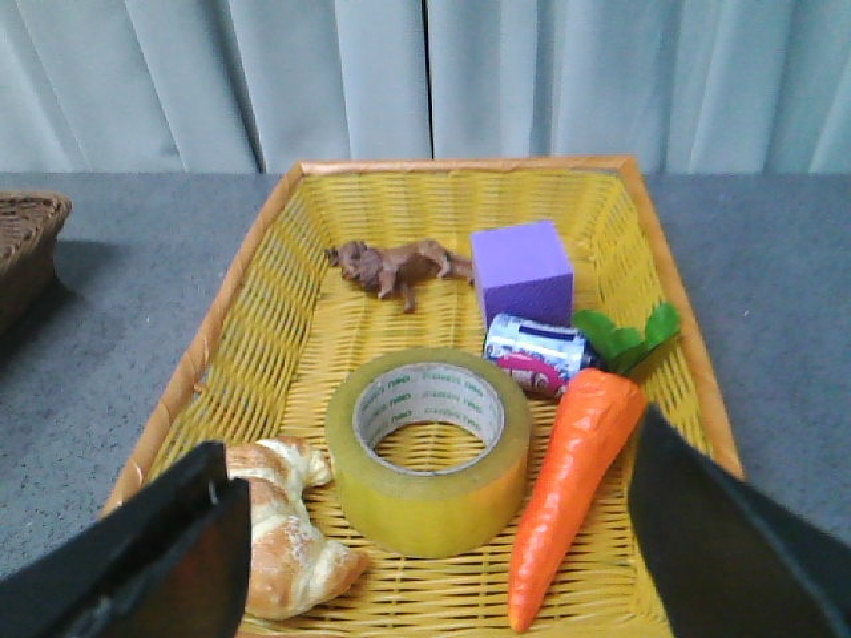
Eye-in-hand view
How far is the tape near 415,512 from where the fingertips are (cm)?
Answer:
20.8 centimetres
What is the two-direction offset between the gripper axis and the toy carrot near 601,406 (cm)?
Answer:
Right 9.0 centimetres, down 10.0 centimetres
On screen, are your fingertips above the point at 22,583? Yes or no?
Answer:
Yes
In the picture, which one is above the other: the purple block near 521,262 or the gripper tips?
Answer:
The purple block near 521,262
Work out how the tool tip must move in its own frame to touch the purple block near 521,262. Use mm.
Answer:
Right 62 millimetres, down 56 millimetres, forward 319 millimetres
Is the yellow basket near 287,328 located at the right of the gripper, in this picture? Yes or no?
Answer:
No
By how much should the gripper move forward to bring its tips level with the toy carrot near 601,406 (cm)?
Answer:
20.5 centimetres
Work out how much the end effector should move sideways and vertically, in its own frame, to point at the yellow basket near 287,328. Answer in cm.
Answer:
Left 10.1 centimetres, down 11.0 centimetres
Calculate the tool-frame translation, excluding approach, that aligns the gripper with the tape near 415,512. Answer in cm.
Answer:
Left 0.7 centimetres, down 13.2 centimetres
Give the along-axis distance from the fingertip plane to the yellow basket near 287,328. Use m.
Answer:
0.333 metres
